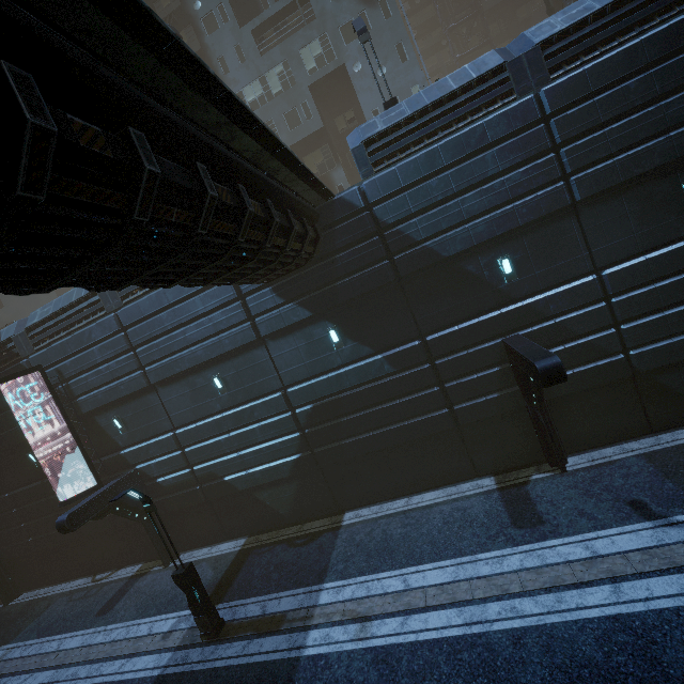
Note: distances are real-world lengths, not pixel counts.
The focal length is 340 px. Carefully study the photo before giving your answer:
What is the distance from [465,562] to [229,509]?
36.0 ft

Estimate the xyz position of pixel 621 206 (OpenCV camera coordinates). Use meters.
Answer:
(8.81, -4.26, 10.78)

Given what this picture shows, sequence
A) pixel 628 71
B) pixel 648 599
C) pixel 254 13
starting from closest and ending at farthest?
pixel 648 599
pixel 628 71
pixel 254 13

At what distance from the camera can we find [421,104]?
1177 centimetres

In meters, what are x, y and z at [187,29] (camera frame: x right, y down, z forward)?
(-11.87, -24.02, 26.28)

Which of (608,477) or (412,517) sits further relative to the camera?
(412,517)

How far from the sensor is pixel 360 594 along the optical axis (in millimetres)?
10352

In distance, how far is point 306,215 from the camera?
11.2m

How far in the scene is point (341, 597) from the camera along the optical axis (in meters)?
10.5

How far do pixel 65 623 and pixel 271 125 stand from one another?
105 ft

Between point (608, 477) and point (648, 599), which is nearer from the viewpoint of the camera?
point (648, 599)

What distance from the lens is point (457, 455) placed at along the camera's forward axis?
526 inches

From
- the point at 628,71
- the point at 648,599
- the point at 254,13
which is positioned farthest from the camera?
the point at 254,13

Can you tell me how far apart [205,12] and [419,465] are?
34.6 meters

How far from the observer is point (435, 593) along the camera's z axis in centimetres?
932

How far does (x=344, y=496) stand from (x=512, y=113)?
1532 cm

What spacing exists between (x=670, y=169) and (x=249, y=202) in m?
12.5

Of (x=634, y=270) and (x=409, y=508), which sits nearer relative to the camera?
(x=634, y=270)

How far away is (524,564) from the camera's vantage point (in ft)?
29.9

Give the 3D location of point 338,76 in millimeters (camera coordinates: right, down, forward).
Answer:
(-278, -19766, 25453)

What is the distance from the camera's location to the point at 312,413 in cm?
1410

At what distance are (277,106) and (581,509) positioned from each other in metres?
30.1

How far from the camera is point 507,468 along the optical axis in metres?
13.1
